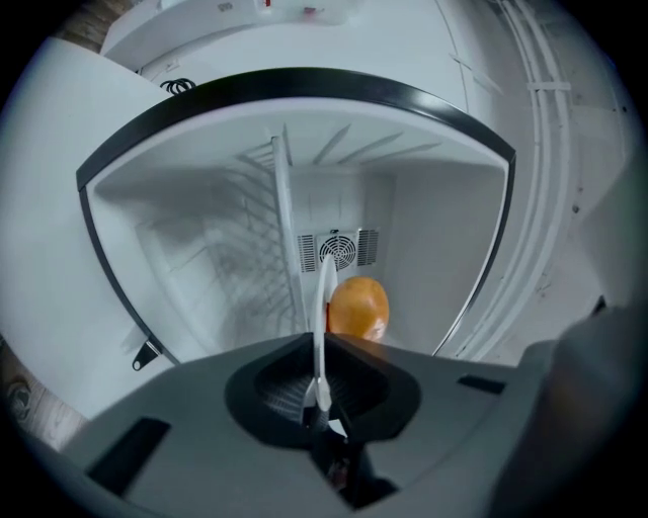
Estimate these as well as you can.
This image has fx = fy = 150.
Find the distance between the spot at <437, 264> and the round fan grille at <336, 250>. I need it in centimetres. Answer in JSON. Answer: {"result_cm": 19.9}
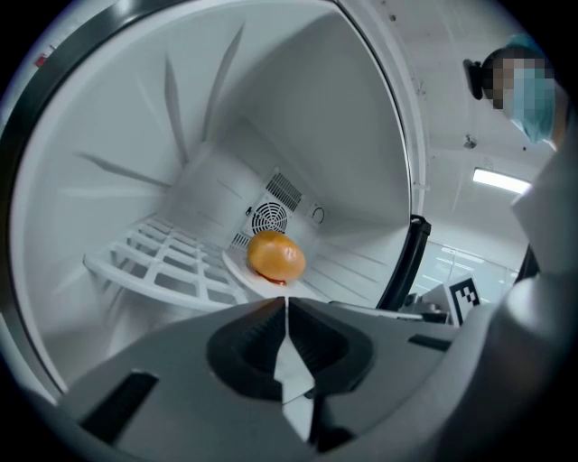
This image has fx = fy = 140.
Find the distance between the spot at <208, 117> and the orange bun at <276, 256>. I need it in centimetres. Answer in JSON. Answer: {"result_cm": 16.5}
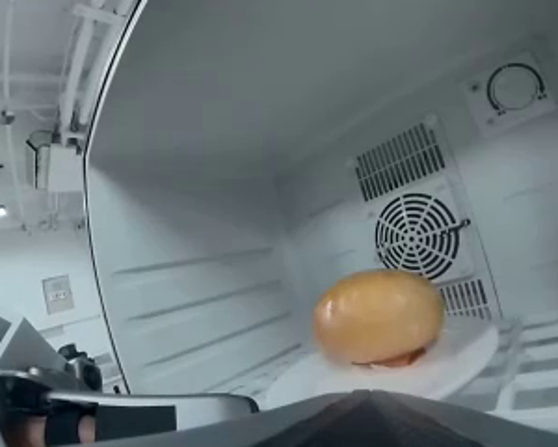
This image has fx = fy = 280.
Find the distance between the spot at <516, 148> and the spot at <118, 177>. I need it in centimetres. Answer in JSON. Answer: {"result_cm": 34.9}
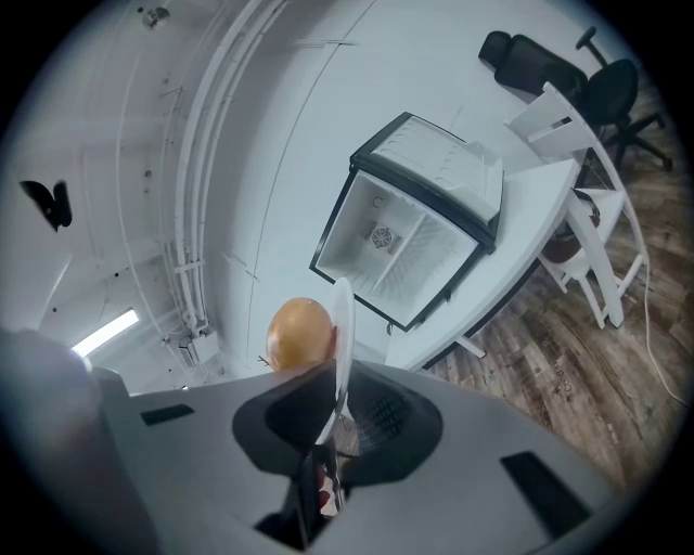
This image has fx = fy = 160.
Find the distance between the spot at <446, 366> and the spot at <210, 331>. I need it in centimetres. Answer in JSON. Answer: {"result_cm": 368.8}
